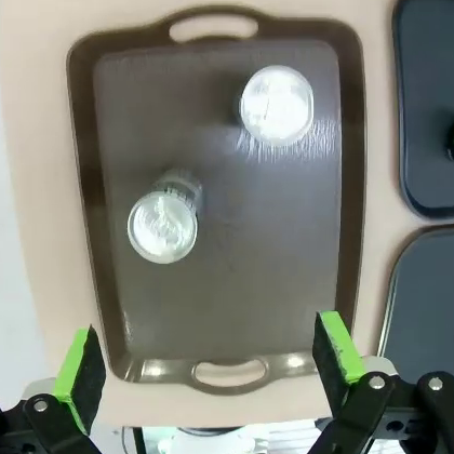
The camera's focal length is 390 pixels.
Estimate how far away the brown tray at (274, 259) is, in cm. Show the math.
Real size: about 28.7 cm
Edge pixels: (84, 209), (364, 189)
Size in the image = sqrt((364 - 84)^2 + (209 - 189)^2) = 281 px
Distance = focal length * real size / size in the image = 390 * 28.7 / 281 = 39.8 cm
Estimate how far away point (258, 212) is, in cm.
39.9
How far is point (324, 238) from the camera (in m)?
0.40
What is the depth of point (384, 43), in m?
0.34
